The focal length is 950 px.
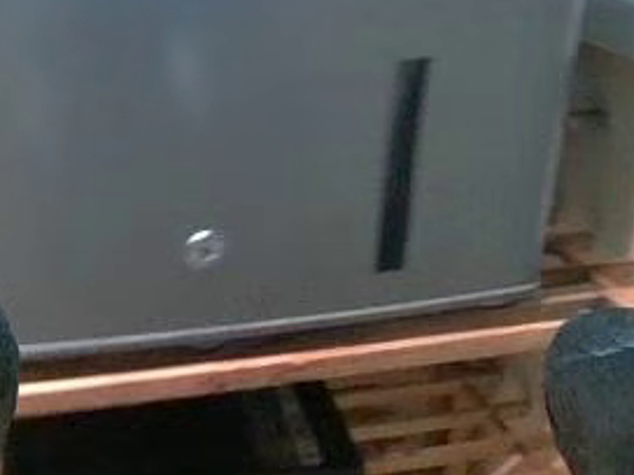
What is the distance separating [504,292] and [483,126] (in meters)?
0.104

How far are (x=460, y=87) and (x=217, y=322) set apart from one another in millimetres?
168

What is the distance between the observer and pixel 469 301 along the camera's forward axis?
0.536 meters

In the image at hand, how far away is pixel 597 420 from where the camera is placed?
0.097 meters

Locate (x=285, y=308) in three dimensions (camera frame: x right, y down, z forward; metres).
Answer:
(-0.017, 0.037, 0.495)

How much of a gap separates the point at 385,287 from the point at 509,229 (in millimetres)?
75

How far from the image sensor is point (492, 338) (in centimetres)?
53.1

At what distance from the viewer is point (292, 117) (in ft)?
1.473

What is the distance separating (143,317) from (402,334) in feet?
0.467

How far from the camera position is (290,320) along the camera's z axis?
1.633 ft

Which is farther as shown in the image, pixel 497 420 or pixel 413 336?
pixel 497 420

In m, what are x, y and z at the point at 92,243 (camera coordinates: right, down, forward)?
(-0.108, 0.003, 0.447)

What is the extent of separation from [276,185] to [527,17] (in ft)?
0.475

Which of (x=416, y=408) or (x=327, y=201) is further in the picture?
(x=416, y=408)

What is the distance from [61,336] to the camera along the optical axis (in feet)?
1.525

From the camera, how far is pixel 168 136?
435 millimetres

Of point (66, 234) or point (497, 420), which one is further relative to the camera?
point (497, 420)

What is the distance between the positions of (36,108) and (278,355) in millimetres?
181

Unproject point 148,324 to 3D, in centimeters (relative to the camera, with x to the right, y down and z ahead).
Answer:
(-8.6, 4.4, 47.4)

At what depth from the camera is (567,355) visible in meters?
0.103

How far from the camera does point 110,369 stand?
0.476m
